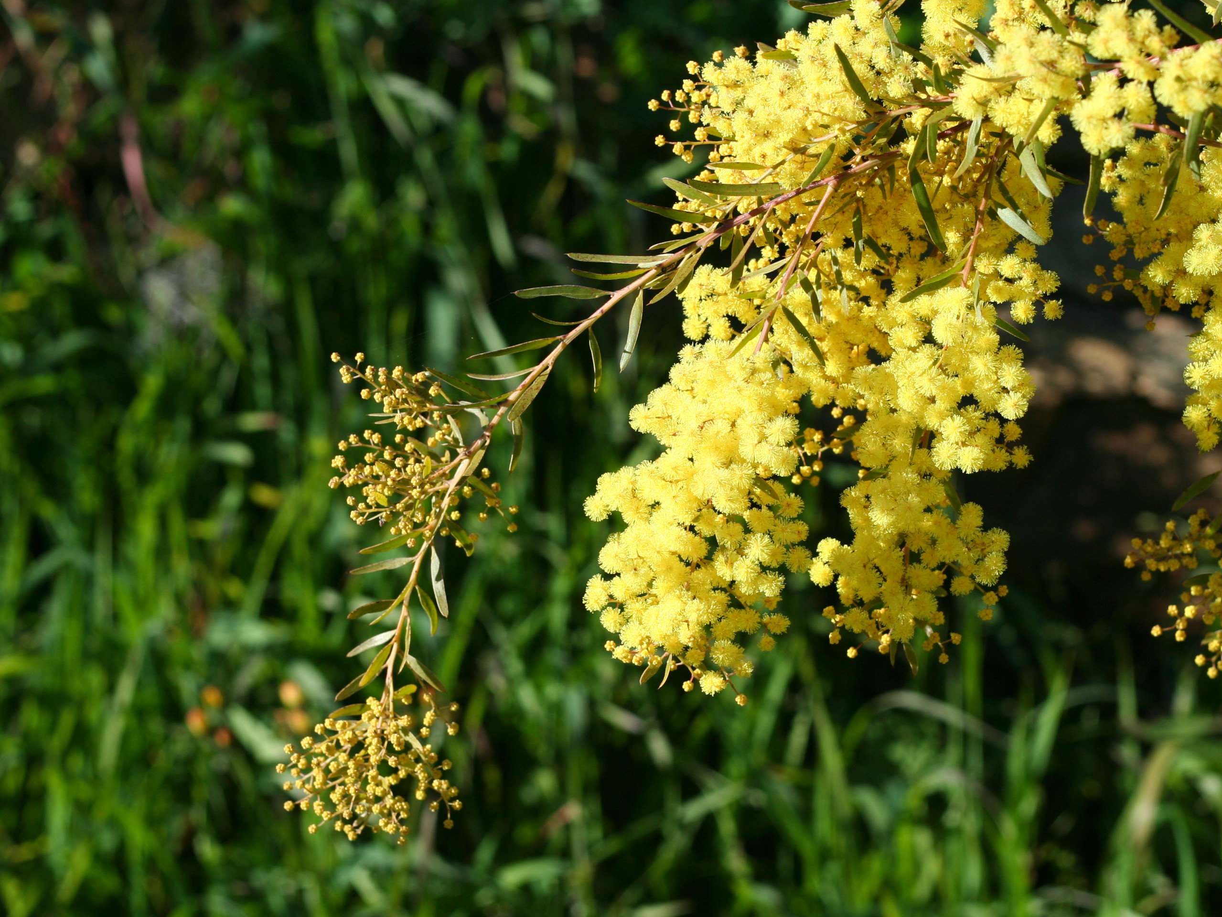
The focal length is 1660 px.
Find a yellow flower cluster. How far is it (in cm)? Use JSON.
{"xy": [370, 769], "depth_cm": 34.6}
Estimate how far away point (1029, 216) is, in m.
0.36
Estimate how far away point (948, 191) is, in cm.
35.6
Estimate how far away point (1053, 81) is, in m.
0.30
